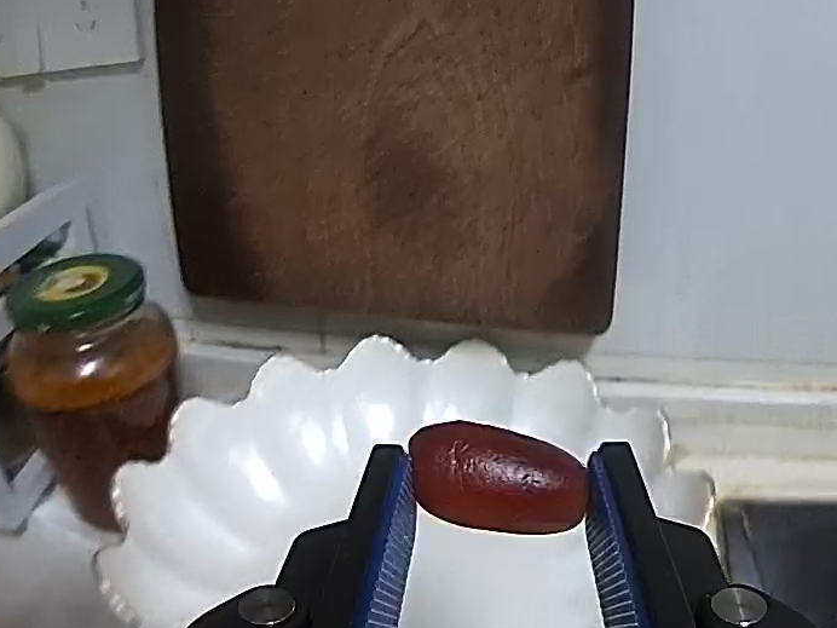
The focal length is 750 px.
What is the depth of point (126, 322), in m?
0.349
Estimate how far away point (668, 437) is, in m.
0.366
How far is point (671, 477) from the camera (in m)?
0.349
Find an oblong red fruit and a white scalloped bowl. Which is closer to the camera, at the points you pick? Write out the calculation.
Oblong red fruit: at (498, 478), depth ≈ 11.5 cm
White scalloped bowl: at (246, 484), depth ≈ 38.2 cm
Depths: 11.5 < 38.2
Answer: oblong red fruit
